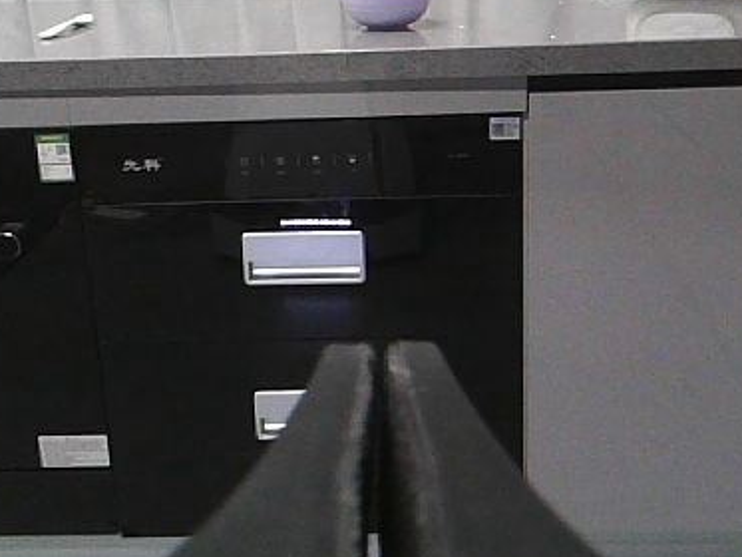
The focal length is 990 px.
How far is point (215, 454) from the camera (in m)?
1.405
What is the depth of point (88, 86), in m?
1.238
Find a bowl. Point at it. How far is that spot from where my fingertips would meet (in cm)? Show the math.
Where the fingertips would meet: pixel (382, 416), depth: about 12.0 cm
Bowl: pixel (376, 6), depth: about 131.5 cm
Forward = object depth - fingertip depth = 131.5 - 12.0 = 119.5 cm
Right of the fingertips: about -0.7 cm
Down from the fingertips: about -24.8 cm
Distance = sqrt(forward^2 + right^2 + down^2) = sqrt(119.5^2 + (-0.7)^2 + (-24.8)^2) = 122.0 cm
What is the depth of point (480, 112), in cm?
124.4
